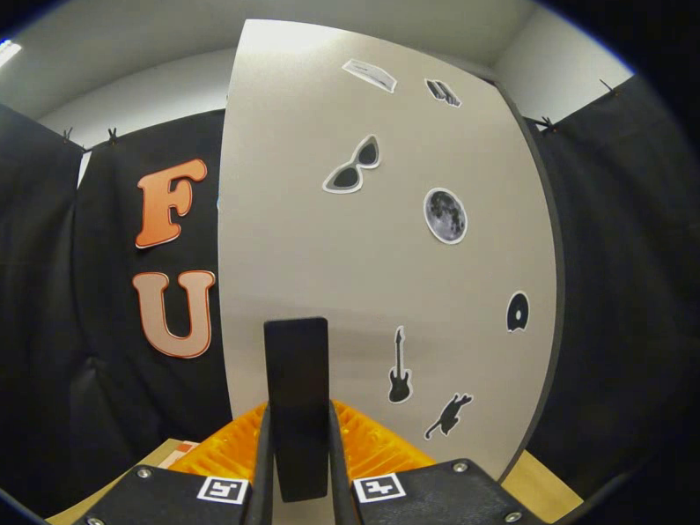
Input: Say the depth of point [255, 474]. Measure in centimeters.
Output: ~6.9 centimeters.
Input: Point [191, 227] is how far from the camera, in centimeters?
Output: ~78.5 centimeters.
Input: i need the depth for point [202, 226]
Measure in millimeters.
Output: ~786 millimeters.
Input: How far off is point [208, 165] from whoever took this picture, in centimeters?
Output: ~81.7 centimeters.
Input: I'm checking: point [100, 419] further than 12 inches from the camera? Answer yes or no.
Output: Yes.
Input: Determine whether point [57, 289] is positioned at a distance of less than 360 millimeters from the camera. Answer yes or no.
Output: No.
